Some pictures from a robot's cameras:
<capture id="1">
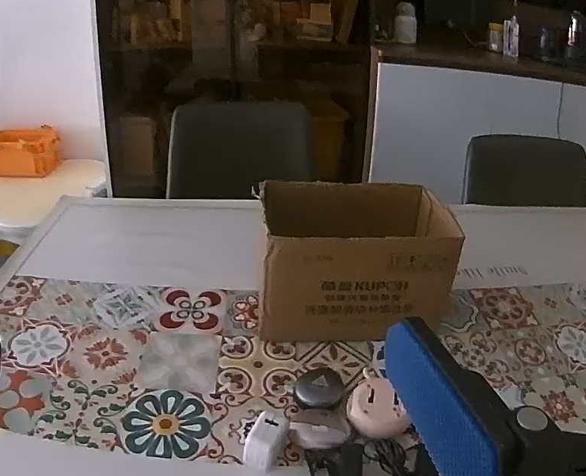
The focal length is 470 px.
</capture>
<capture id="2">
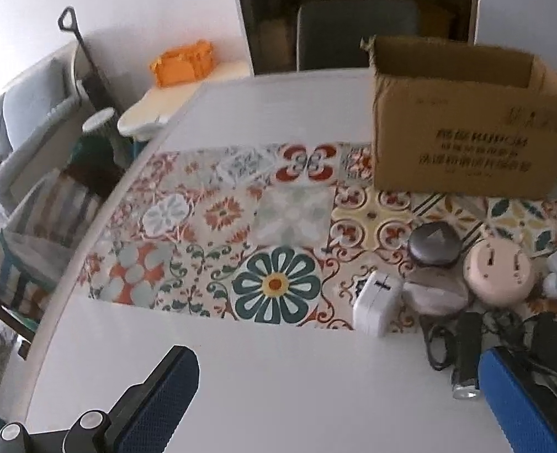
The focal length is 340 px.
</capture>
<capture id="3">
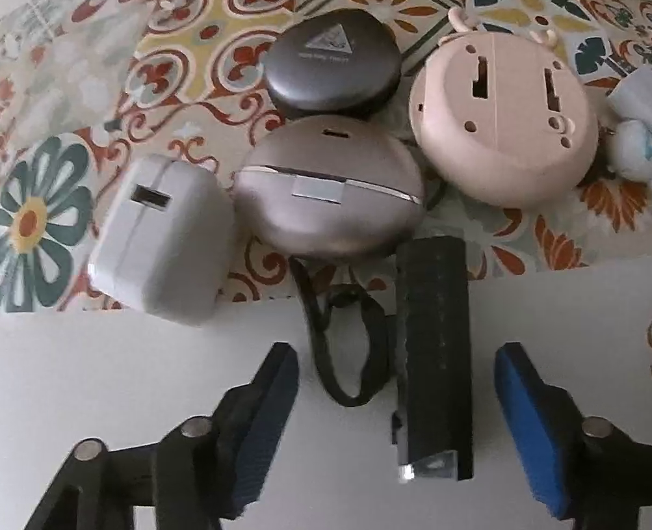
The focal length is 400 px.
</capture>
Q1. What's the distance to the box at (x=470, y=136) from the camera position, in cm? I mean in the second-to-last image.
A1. 30

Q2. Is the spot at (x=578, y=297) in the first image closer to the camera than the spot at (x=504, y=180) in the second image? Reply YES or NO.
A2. NO

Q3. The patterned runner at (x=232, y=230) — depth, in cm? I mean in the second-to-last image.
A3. 40

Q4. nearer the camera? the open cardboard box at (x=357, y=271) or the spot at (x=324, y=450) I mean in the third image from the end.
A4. spot at (x=324, y=450)

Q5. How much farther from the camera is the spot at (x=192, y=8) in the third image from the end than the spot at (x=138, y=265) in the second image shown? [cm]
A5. 87

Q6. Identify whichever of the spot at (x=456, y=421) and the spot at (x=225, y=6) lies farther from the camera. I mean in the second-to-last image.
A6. spot at (x=225, y=6)

